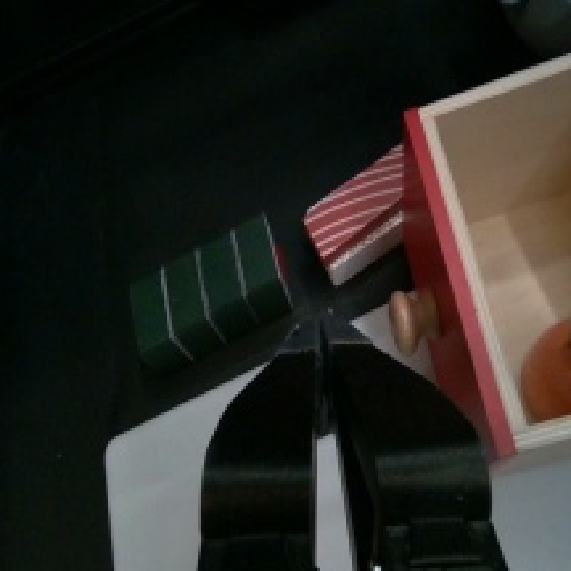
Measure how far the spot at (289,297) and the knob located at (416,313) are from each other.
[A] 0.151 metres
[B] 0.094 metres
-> B
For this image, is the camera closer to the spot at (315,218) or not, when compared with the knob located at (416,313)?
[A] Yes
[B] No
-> B
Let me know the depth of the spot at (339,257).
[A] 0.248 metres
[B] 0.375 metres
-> A
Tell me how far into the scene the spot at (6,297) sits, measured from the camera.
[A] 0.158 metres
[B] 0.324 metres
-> B
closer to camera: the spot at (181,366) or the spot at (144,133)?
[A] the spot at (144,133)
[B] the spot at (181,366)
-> B
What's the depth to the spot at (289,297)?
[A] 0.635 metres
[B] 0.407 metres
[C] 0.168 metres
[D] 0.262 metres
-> D
